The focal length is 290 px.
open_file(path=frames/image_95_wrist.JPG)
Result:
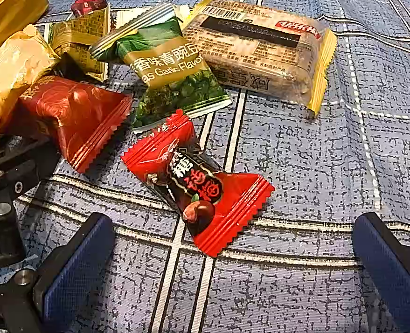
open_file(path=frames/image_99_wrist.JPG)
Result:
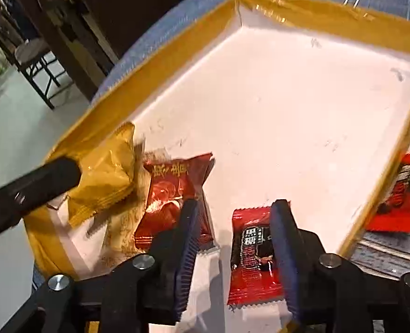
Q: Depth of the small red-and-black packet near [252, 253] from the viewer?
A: From where the picture was taken, the small red-and-black packet near [252, 253] is about 5.9 in away.
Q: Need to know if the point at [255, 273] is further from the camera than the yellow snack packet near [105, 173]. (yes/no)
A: No.
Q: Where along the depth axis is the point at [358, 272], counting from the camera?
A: The photo places the point at [358, 272] at a depth of 2.8 in.
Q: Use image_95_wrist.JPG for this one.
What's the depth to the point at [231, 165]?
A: The range from the camera to the point at [231, 165] is 5.1 in.
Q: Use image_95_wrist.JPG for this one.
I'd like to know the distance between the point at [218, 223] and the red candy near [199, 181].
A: The distance of the point at [218, 223] from the red candy near [199, 181] is about 0.7 in.
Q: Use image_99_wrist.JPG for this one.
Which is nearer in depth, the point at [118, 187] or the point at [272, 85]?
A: Between the point at [118, 187] and the point at [272, 85], the one closer to the camera is the point at [118, 187].
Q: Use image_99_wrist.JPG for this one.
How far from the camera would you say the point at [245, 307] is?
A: Looking through the camera, the point at [245, 307] is about 5.8 in away.
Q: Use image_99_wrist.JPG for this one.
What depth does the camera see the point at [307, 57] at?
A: The distance from the camera to the point at [307, 57] is 9.7 in.
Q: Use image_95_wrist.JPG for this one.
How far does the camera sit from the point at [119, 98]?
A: Seen from the camera, the point at [119, 98] lies at a depth of 5.3 in.
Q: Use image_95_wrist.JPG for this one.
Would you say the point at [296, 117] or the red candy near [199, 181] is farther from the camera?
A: In terms of distance to the camera, between the point at [296, 117] and the red candy near [199, 181] the larger belongs to the point at [296, 117].
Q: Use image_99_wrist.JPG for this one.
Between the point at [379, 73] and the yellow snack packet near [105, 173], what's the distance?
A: The yellow snack packet near [105, 173] lies at a distance from the point at [379, 73] of about 9.2 in.
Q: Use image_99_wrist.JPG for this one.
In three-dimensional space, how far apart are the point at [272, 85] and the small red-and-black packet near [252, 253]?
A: The 3D distance between the point at [272, 85] and the small red-and-black packet near [252, 253] comes to 6.0 in.
